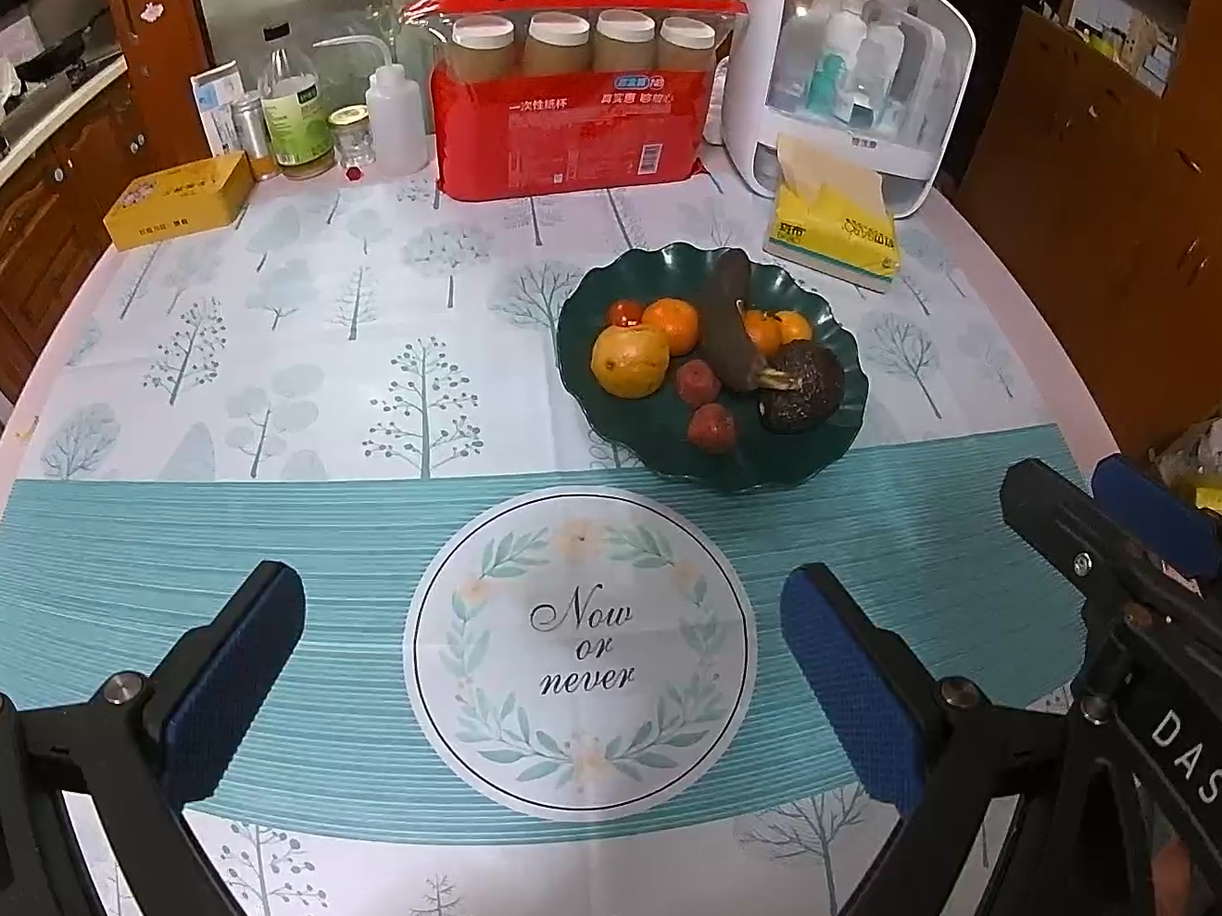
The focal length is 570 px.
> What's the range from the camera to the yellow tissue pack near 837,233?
About 46.7 cm from the camera.
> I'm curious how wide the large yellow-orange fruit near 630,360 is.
5.2 cm
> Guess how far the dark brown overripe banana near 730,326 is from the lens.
Close to 36.9 cm.
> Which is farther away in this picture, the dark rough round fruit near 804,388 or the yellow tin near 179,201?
That would be the yellow tin.
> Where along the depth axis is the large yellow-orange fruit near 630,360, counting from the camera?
About 36.9 cm from the camera.
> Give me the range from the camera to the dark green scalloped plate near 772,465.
Somewhere near 35.8 cm.
